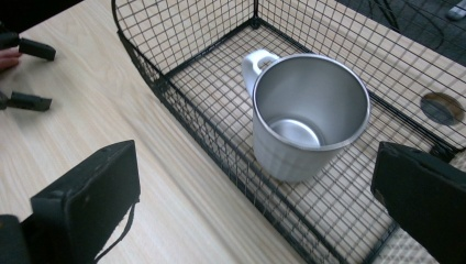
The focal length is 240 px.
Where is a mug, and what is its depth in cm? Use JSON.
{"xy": [309, 95], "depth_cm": 24.3}
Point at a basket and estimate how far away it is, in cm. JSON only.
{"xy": [188, 41], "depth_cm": 36.8}
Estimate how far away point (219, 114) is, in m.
0.30
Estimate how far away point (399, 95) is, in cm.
29.5
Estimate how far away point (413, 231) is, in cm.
7.1
